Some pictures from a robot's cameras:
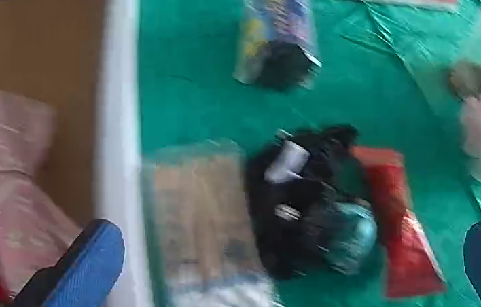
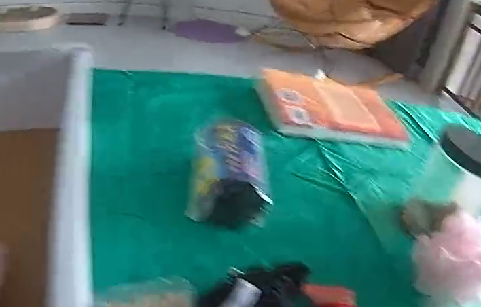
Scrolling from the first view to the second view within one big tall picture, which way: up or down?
up
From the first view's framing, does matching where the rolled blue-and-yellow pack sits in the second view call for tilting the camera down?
no
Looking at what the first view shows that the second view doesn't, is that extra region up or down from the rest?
down
